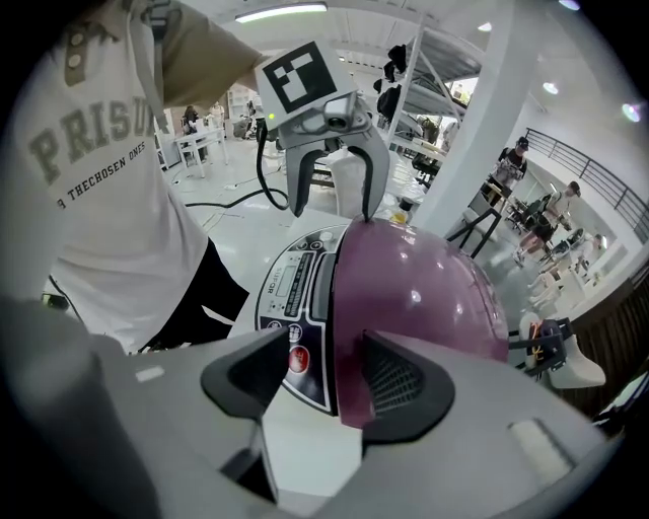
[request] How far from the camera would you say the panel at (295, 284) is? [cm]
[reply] Approx. 15.8 cm.
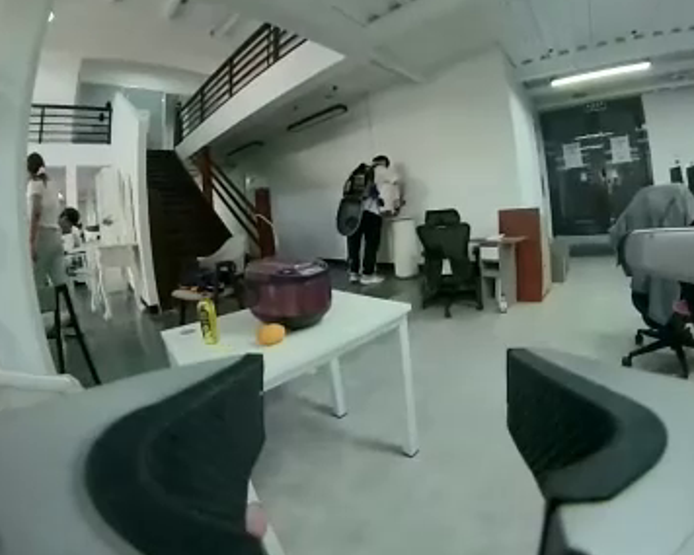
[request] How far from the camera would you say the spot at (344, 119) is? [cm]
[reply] Approx. 392.3 cm.
